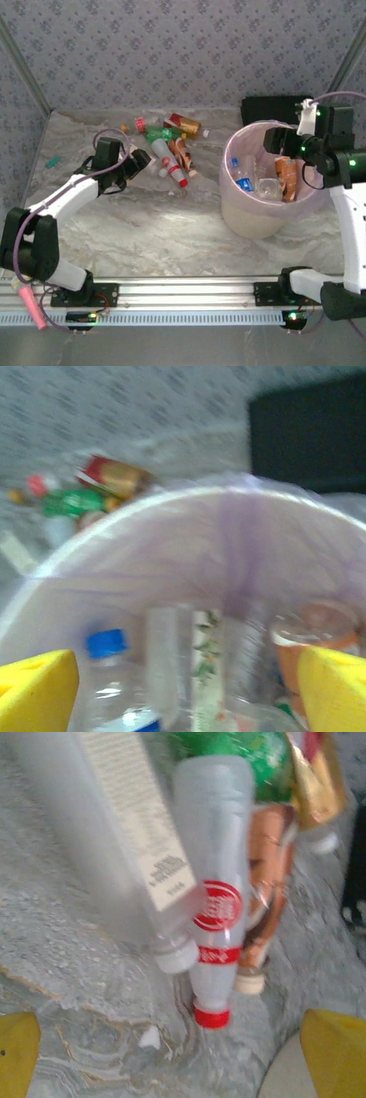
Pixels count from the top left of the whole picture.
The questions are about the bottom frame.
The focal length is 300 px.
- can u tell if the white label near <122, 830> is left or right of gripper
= left
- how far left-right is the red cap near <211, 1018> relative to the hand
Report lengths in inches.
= right by 1.4
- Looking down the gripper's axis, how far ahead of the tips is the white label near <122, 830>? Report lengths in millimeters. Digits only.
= 82
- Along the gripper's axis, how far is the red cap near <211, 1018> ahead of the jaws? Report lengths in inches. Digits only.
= 4.5
